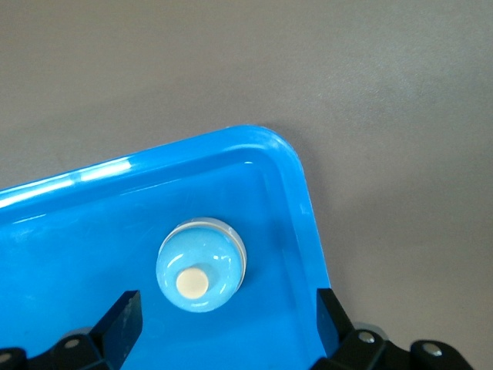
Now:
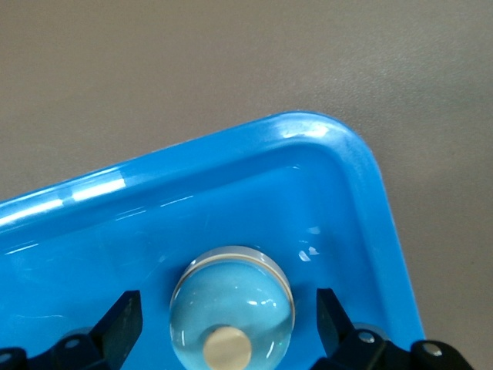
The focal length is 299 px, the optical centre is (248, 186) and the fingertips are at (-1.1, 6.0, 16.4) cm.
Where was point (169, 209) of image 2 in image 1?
[161, 188]
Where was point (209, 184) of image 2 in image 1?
[191, 172]
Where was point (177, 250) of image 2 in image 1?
[166, 218]
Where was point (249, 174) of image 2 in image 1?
[221, 166]
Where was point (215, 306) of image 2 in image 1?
[187, 255]
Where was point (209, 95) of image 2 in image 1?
[194, 106]
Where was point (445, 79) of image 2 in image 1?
[365, 102]
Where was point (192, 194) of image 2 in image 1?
[178, 178]
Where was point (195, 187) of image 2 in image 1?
[180, 173]
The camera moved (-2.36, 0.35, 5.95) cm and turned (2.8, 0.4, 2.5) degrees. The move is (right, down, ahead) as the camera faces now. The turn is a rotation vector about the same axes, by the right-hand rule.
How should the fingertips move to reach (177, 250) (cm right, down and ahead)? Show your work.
In image 1: (166, 218)
Lens distortion: small
With the camera's turn undone = (166, 218) rotated by (-2.8, -0.4, -2.5) degrees = (165, 237)
Parallax in y = 237 - 250 = -13 px
Pixels from centre = 237 - 186 = 51 px
Depth = (focal length * move down - pixels from centre * move ahead) / parallax = (299 * 0.35 - 51 * 5.95) / (-13) = (104.65 - 303.45) / (-13) = -198.8 / (-13) = 15.3 cm
Right of the camera = (x - centre x) * depth / focal length = (177 - 248) * 15.3 / 299 = -3.6 cm
Down from the camera = (y - centre y) * depth / focal length = (250 - 186) * 15.3 / 299 = 3.3 cm
From the fingertips = (right, down, depth) - fingertips = (-3.6, 3.3, 15.3) - (-1.1, 6.0, 16.4) = (-2.5, -2.7, -1.1) cm
Would closing now pinch that exact spot? no
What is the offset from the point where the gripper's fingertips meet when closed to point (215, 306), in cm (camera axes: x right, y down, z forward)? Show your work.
In image 1: (187, 255)
Lens distortion: small
With the camera's turn undone = (187, 255) rotated by (-2.8, -0.4, -2.5) degrees = (187, 273)
Parallax in y = 273 - 306 = -33 px
Pixels from centre = 273 - 186 = 87 px
Depth = (focal length * move down - pixels from centre * move ahead) / parallax = (299 * 0.35 - 87 * 5.95) / (-33) = (104.65 - 517.65) / (-33) = -413 / (-33) = 12.5 cm
Right of the camera = (x - centre x) * depth / focal length = (215 - 248) * 12.5 / 299 = -1.4 cm
Down from the camera = (y - centre y) * depth / focal length = (306 - 186) * 12.5 / 299 = 5.0 cm
From the fingertips = (right, down, depth) - fingertips = (-1.4, 5.0, 12.5) - (-1.1, 6.0, 16.4) = (-0.3, -1.0, -3.9) cm
Would closing now pinch that exact spot? maybe
